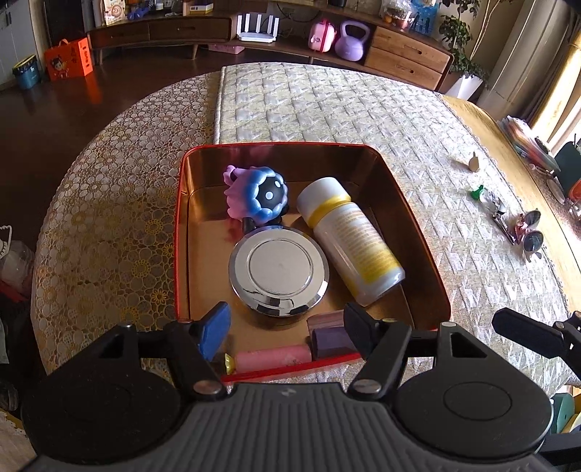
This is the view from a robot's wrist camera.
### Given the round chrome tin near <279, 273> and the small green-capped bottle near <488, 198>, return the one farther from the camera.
The small green-capped bottle.

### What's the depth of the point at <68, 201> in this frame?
About 23.7 cm.

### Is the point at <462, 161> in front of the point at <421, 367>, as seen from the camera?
Nope.

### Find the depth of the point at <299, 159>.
About 24.4 cm.

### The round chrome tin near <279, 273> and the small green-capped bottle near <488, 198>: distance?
About 34.5 cm.

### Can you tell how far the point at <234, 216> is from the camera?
About 21.8 cm.

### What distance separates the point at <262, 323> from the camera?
About 20.1 cm.

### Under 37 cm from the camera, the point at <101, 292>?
Yep.

